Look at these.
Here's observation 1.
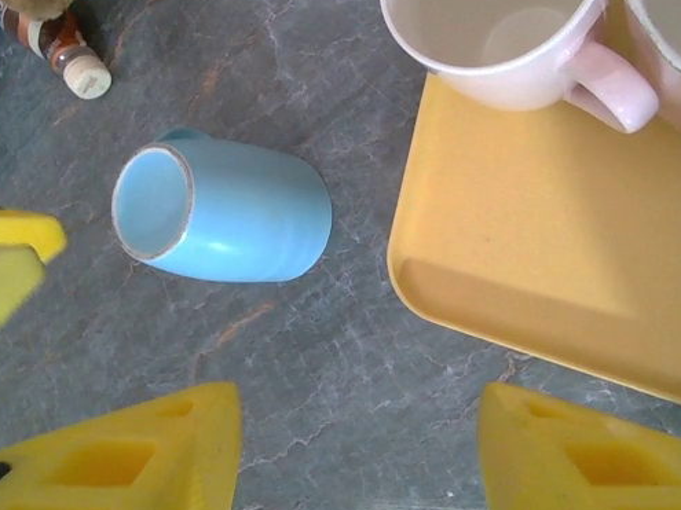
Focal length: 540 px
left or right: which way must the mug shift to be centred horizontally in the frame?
Right.
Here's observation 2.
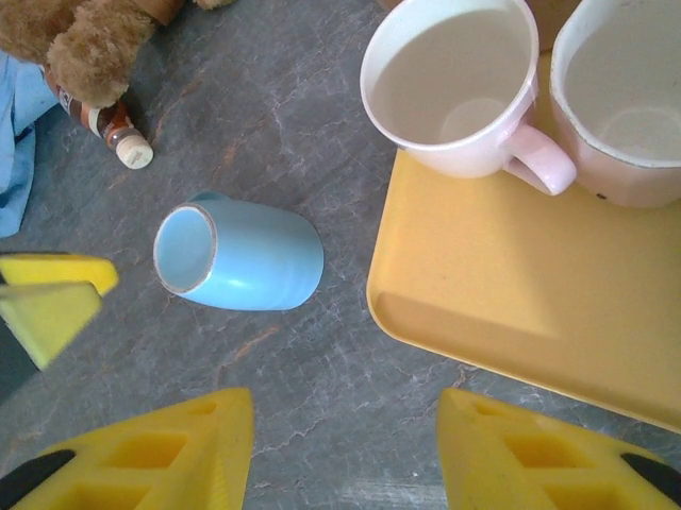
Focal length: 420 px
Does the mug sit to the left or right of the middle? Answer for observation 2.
Left.
